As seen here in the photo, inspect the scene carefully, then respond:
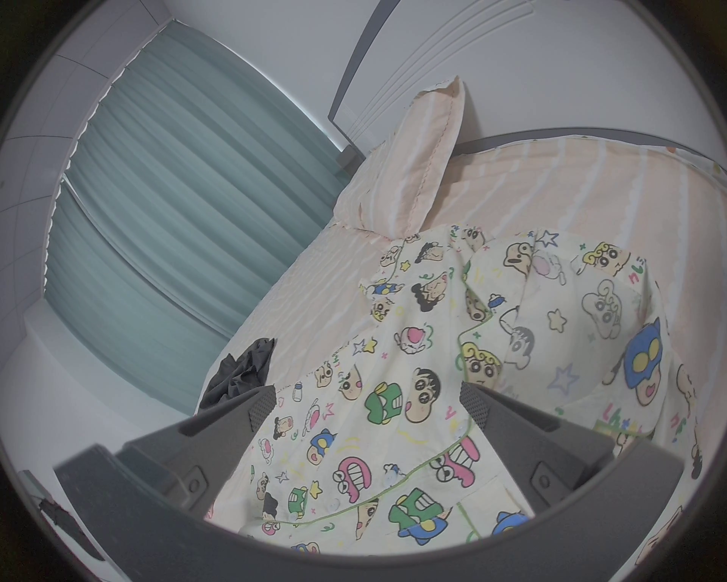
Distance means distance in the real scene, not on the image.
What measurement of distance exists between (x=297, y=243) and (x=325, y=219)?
11.30 inches

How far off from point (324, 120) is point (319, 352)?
135.7cm

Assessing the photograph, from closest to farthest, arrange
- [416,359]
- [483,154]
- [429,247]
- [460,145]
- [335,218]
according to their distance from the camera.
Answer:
1. [416,359]
2. [429,247]
3. [483,154]
4. [460,145]
5. [335,218]

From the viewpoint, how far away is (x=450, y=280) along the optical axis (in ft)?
0.771

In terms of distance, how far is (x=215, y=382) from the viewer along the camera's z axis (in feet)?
1.642

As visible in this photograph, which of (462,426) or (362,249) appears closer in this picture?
(462,426)

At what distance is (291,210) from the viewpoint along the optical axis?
1332 mm

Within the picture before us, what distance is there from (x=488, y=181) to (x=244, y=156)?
4.900 feet

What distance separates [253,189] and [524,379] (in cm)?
159.4

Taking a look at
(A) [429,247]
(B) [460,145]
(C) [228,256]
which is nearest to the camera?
(A) [429,247]

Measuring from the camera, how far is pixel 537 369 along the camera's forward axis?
4.70 inches

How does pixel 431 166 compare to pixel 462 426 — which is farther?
pixel 431 166

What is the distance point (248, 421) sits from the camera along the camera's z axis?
0.064 meters

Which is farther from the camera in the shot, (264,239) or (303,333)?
(264,239)

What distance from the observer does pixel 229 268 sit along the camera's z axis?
1310mm

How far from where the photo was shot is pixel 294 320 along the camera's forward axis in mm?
549

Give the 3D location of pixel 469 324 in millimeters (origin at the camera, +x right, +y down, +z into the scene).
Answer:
(111, 35, 189)

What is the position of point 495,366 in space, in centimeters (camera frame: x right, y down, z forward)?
(11.6, 6.6, 14.6)

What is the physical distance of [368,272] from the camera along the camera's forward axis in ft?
1.358

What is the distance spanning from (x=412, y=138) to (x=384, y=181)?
0.122 metres

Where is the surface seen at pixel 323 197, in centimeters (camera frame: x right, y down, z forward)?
(-29.8, -70.9, 139.2)

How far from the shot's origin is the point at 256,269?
1387 millimetres

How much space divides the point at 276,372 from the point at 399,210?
0.464 meters
